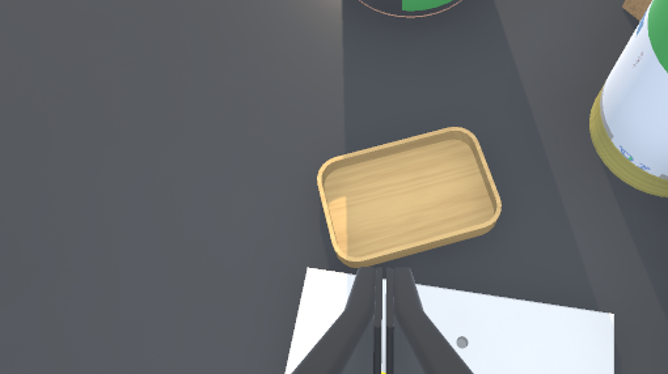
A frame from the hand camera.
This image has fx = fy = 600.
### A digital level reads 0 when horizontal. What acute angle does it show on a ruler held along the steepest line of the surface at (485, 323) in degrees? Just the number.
0

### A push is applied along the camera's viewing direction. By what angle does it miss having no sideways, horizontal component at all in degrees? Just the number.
23

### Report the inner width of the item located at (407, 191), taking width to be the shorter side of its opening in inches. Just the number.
1.6

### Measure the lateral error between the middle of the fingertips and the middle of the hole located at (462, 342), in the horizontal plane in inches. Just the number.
1.0

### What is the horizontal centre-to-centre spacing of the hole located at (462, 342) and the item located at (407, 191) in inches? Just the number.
2.3

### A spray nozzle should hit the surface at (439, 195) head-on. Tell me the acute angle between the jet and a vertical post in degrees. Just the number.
0

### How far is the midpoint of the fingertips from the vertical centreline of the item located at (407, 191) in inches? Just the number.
2.1

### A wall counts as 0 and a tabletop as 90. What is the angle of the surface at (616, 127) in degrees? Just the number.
0

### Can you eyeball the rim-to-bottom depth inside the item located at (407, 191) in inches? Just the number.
0.3

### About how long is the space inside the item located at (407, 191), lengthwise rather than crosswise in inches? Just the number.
2.4

